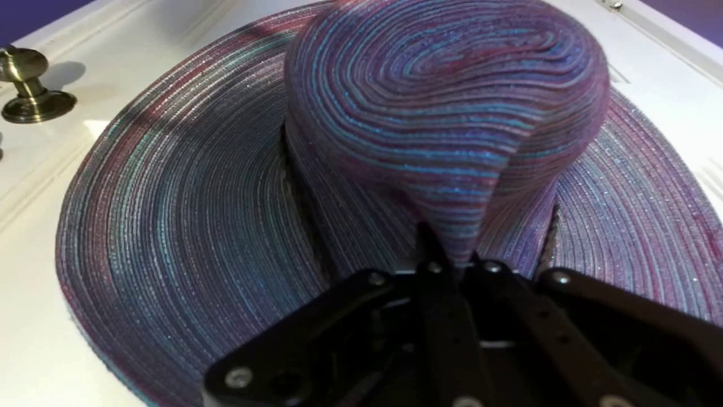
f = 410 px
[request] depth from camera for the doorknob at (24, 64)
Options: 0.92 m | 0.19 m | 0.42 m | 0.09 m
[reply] 0.42 m
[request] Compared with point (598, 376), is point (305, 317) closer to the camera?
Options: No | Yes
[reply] No
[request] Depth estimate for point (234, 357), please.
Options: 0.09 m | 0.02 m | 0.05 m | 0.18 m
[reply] 0.09 m
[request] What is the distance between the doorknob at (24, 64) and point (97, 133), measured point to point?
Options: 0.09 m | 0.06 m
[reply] 0.09 m
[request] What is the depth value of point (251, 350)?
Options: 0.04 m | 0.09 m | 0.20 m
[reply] 0.09 m
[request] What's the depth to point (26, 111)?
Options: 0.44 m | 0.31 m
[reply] 0.44 m
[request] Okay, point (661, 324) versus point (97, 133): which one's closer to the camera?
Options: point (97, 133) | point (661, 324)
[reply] point (661, 324)
